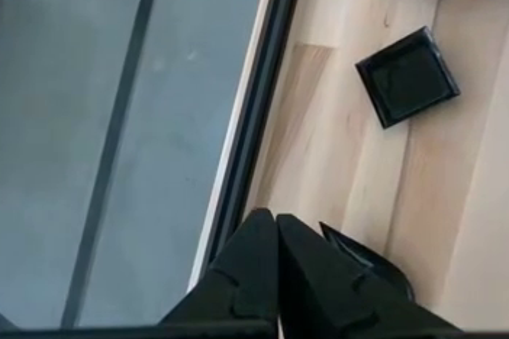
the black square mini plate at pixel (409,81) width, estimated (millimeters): 60
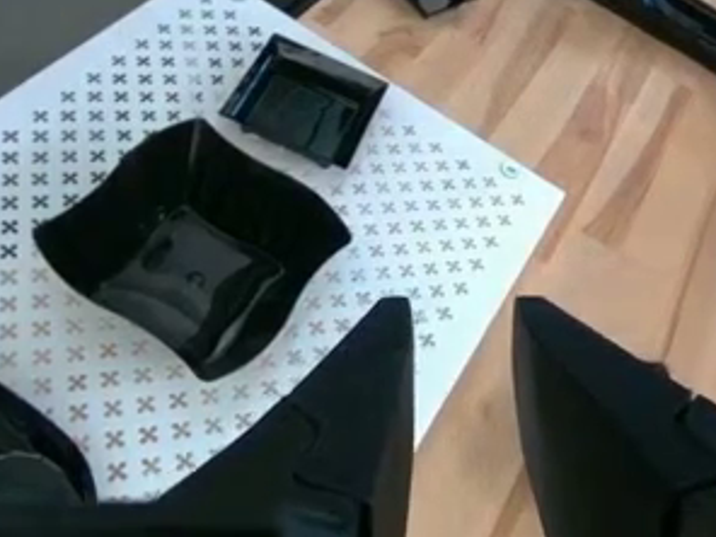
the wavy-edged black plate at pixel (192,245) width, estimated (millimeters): 84
